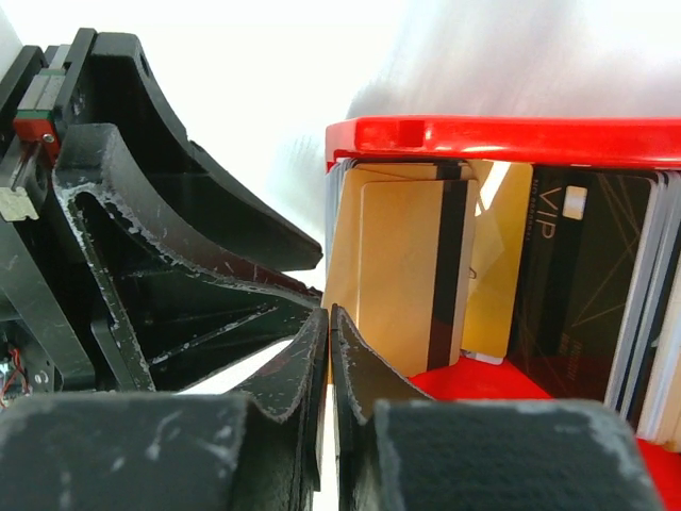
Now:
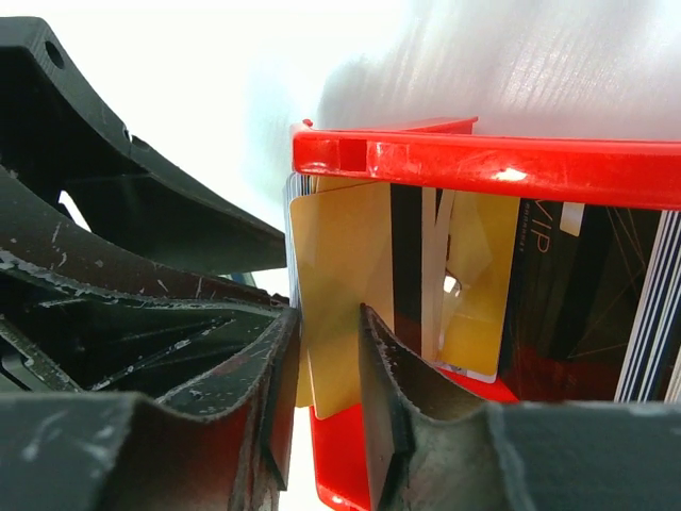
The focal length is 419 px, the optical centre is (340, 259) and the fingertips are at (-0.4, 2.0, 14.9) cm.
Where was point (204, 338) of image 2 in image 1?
[247, 323]
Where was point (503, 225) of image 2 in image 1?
[514, 218]
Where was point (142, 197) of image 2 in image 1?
[198, 195]
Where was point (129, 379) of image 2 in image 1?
[180, 357]
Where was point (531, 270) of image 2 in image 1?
[537, 256]
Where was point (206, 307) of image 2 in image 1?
[261, 291]
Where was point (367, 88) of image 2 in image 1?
[391, 108]
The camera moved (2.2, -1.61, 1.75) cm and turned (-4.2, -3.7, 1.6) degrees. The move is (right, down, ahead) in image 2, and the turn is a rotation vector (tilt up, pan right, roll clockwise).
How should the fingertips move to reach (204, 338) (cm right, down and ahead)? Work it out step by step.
In image 1: (247, 323)
Lens distortion: small
Corrected for the turn = (247, 323) rotated by (4.2, 3.7, -1.6) degrees = (277, 293)
Disparity in x = 277 - 204 = 73 px
Pixels from centre = 277 - 340 = -63 px
Depth = (focal length * move right - pixels from centre * move ahead) / disparity = (419 * 2.2 - (-63) * 1.75) / 73 = (921.8 - (-110.25)) / 73 = 1032.05 / 73 = 14.1 cm
Right of the camera = (x - centre x) * depth / focal length = (204 - 340) * 14.1 / 419 = -4.6 cm
Down from the camera = (y - centre y) * depth / focal length = (338 - 259) * 14.1 / 419 = 2.7 cm
From the fingertips = (right, down, depth) - fingertips = (-4.6, 2.7, 14.1) - (-0.4, 2.0, 14.9) = (-4.2, 0.7, -0.8) cm
Between the fingers? maybe
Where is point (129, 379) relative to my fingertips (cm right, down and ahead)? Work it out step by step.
In image 1: (180, 357)
Lens distortion: small
Corrected for the turn = (180, 357) rotated by (4.2, 3.7, -1.6) degrees = (215, 327)
Disparity in x = 215 - 129 = 86 px
Pixels from centre = 215 - 340 = -125 px
Depth = (focal length * move right - pixels from centre * move ahead) / disparity = (419 * 2.2 - (-125) * 1.75) / 86 = (921.8 - (-218.75)) / 86 = 1140.55 / 86 = 13.3 cm
Right of the camera = (x - centre x) * depth / focal length = (129 - 340) * 13.3 / 419 = -6.7 cm
Down from the camera = (y - centre y) * depth / focal length = (379 - 259) * 13.3 / 419 = 3.8 cm
From the fingertips = (right, down, depth) - fingertips = (-6.7, 3.8, 13.3) - (-0.4, 2.0, 14.9) = (-6.3, 1.8, -1.6) cm
Between the fingers? no
